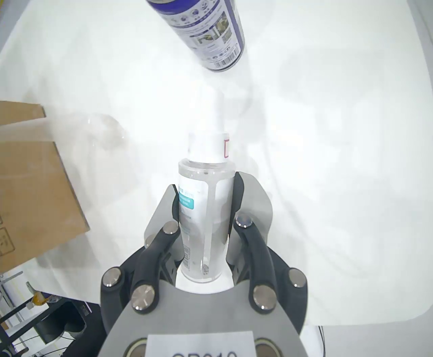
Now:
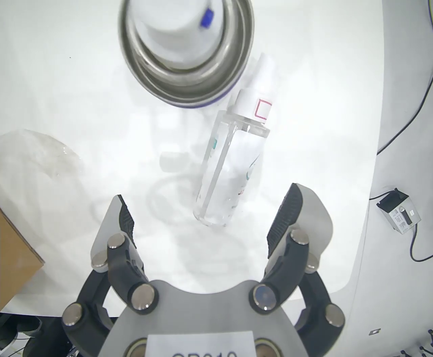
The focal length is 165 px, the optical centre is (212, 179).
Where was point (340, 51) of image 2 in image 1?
out of view
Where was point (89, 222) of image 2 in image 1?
[127, 186]
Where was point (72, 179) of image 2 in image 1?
[119, 143]
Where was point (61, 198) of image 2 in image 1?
[110, 162]
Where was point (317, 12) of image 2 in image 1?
out of view
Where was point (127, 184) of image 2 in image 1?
[158, 146]
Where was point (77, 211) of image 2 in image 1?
[120, 174]
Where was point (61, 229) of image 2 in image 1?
[106, 193]
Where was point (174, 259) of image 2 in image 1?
hidden
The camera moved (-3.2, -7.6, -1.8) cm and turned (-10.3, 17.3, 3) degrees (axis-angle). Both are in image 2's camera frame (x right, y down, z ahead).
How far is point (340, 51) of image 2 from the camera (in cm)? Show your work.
In image 1: out of view, so can't triangulate
Depth: about 12.7 cm
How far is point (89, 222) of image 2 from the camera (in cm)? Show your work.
In image 1: (127, 186)
Lens distortion: small
Without the rotation = (127, 186) rotated by (10.3, -17.3, -3) degrees = (48, 161)
Shift in y = 161 - 222 = -61 px
Pixels from centre = 161 - 179 = -18 px
Depth = (focal length * move down - pixels from centre * move ahead) / shift = (165 * (-7.6) - (-18) * (-1.8)) / (-61) = (-1254 - 32.4) / (-61) = -1286.4 / (-61) = 21.1 cm
